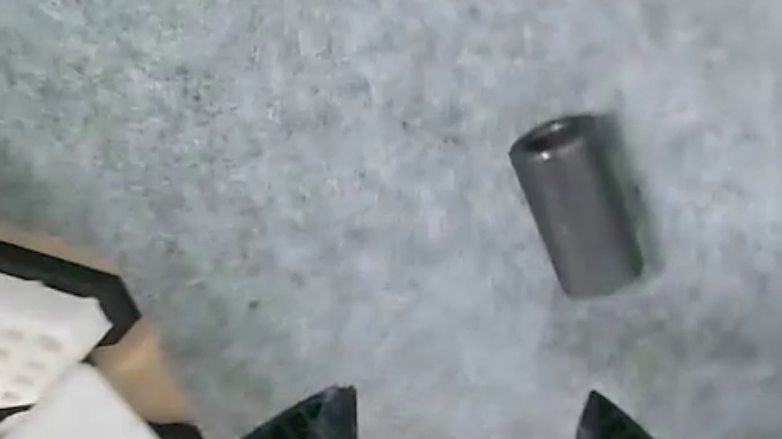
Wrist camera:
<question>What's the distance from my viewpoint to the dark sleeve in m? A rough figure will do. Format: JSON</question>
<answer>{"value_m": 0.15}</answer>
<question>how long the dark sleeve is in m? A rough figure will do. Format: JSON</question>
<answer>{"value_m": 0.04}</answer>
